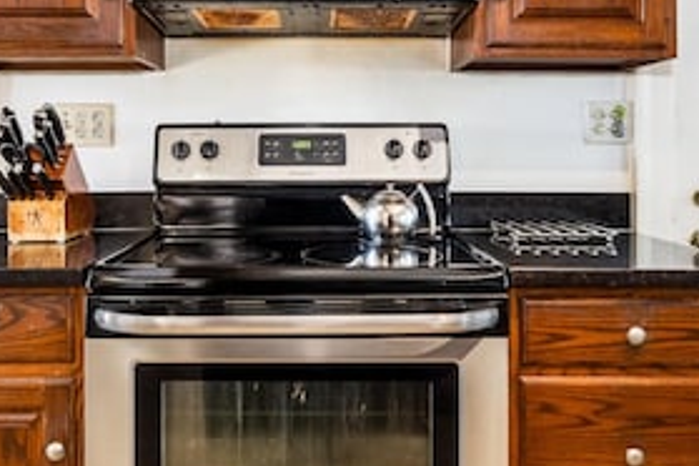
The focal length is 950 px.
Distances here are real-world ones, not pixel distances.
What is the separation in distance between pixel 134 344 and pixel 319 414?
1.17ft

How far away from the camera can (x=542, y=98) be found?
95.6 inches

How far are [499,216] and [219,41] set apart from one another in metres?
0.84

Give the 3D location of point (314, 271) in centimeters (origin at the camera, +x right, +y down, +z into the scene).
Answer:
(-6, 7, 172)

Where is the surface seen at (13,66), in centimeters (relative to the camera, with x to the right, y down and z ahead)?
(-83, -41, 229)

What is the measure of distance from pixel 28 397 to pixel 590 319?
1022 mm

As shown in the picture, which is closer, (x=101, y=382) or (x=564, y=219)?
(x=101, y=382)

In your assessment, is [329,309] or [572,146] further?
[572,146]

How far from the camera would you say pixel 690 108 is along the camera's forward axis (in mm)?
2583

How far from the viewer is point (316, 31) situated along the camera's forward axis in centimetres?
235

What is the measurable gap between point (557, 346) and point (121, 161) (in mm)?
1211

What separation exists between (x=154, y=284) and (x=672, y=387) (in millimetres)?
950

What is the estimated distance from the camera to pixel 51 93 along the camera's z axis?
238 centimetres

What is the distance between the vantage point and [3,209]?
241 centimetres

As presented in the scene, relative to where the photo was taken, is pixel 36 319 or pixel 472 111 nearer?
pixel 36 319

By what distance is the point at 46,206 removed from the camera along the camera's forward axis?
213 centimetres

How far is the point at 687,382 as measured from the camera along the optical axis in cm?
177

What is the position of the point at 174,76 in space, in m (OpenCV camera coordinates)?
(-0.45, -0.40, 2.39)

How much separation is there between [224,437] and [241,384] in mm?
103

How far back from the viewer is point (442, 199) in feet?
7.59

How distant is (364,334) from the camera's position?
171 cm
